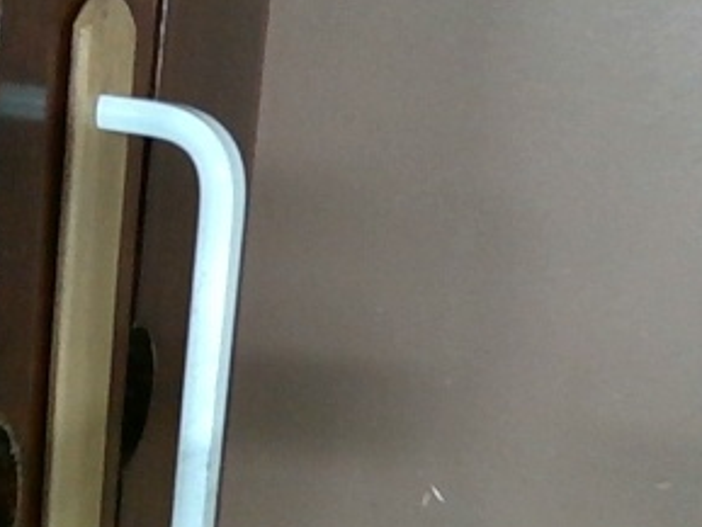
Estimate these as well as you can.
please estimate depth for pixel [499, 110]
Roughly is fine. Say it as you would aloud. Thirty-four centimetres.
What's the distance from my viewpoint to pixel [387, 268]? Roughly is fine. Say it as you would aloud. Thirty-six centimetres.
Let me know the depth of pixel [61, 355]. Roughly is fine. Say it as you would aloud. Twenty-one centimetres.
